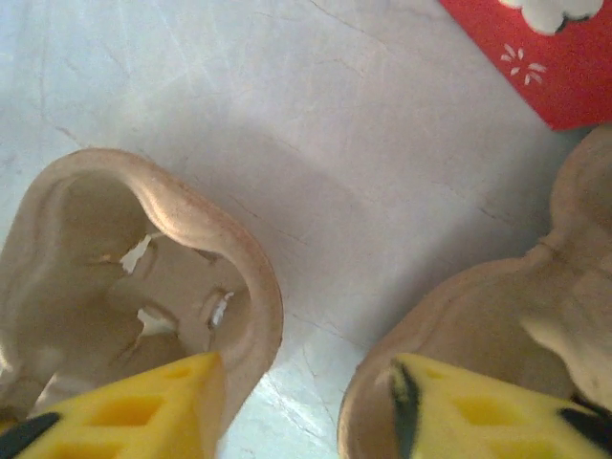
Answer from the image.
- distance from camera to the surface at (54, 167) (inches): 5
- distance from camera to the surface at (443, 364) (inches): 3
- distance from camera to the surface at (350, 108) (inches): 6
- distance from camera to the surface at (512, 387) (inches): 3
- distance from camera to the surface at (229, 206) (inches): 7
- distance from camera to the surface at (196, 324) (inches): 7
